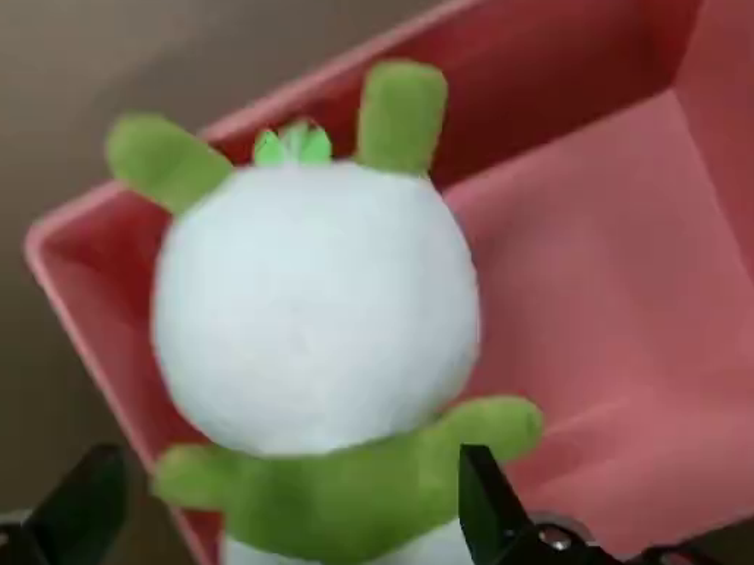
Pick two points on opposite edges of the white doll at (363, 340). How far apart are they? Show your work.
Actual size: about 12.1 cm
Endpoints: (167, 383), (479, 316)
Size in the image = sqrt((479 - 167)^2 + (383 - 316)^2) = 319 px
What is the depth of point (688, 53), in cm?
27.5
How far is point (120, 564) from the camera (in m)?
0.372
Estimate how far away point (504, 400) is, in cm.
20.7
